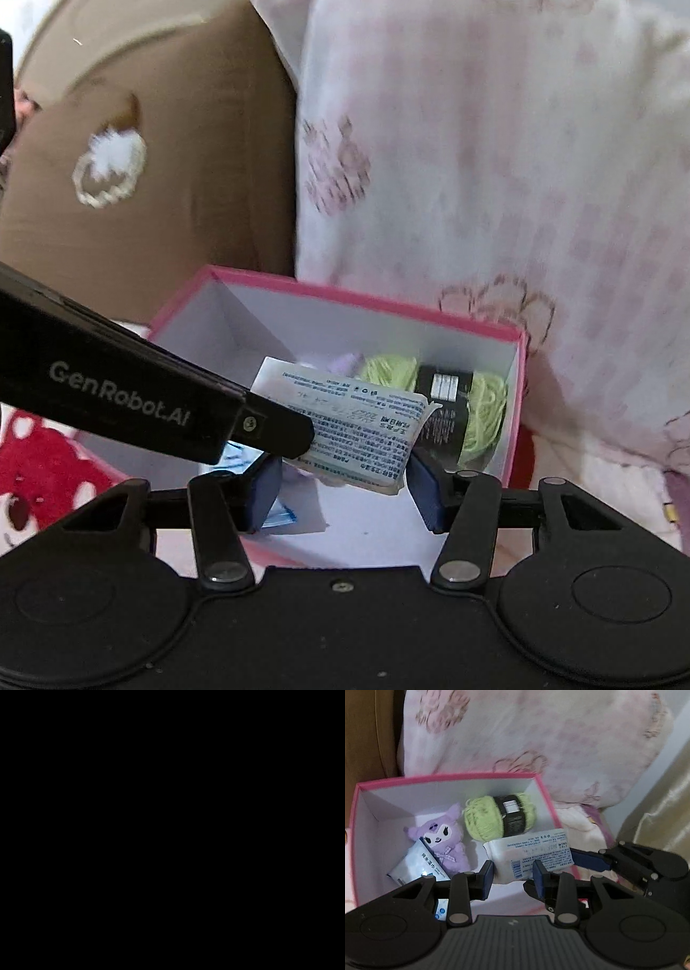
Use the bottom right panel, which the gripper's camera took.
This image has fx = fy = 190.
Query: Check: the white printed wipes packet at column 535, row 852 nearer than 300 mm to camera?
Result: Yes
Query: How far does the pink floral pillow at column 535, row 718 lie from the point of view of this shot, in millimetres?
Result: 221 mm.
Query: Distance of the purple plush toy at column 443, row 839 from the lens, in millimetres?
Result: 257 mm.
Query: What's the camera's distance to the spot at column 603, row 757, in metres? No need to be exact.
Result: 0.32 m or so.
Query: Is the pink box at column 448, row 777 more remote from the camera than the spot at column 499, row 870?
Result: Yes
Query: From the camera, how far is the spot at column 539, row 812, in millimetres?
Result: It's about 307 mm away.
